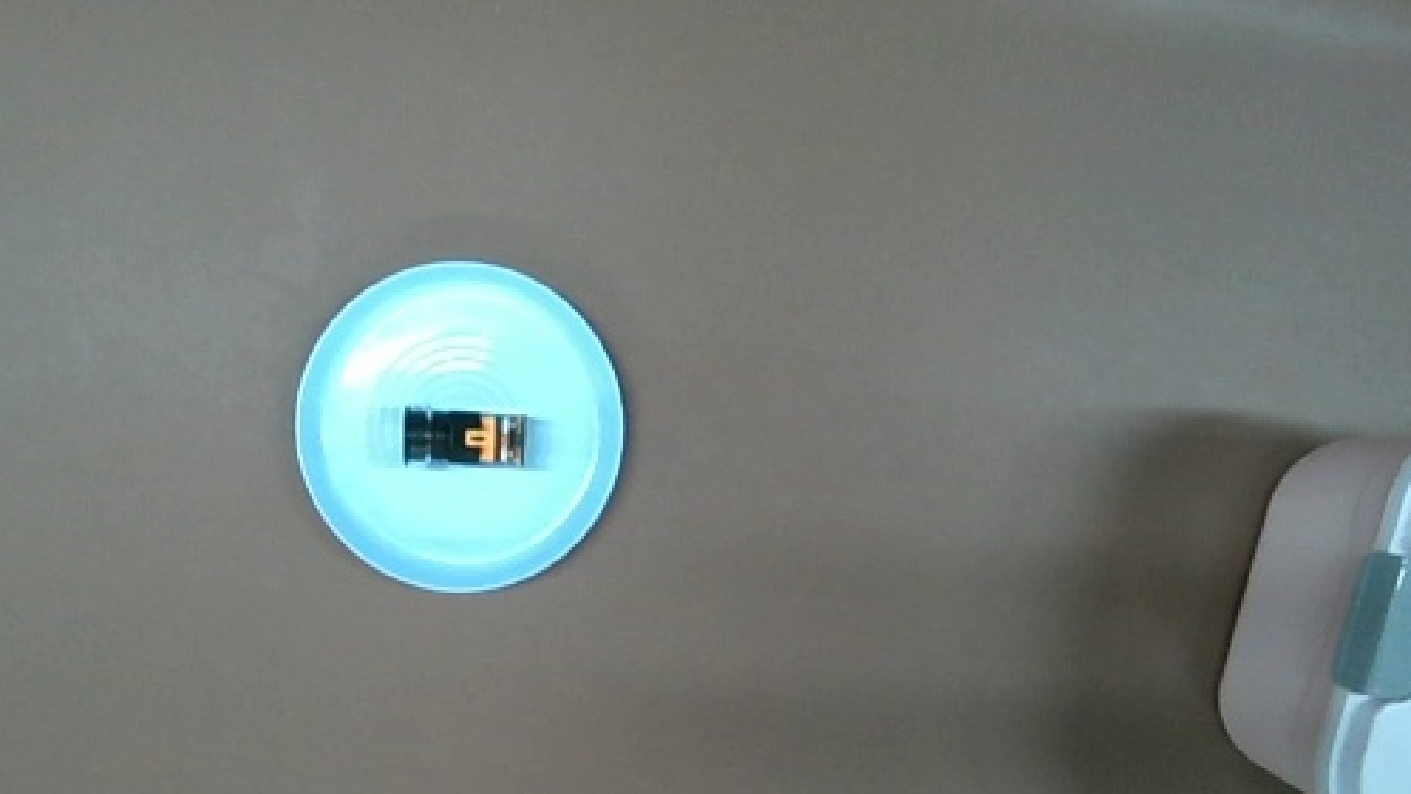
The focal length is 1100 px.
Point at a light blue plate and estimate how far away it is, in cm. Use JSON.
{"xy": [446, 336], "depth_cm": 62.5}
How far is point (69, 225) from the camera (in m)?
0.627
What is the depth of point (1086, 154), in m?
0.617
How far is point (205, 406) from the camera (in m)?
0.639
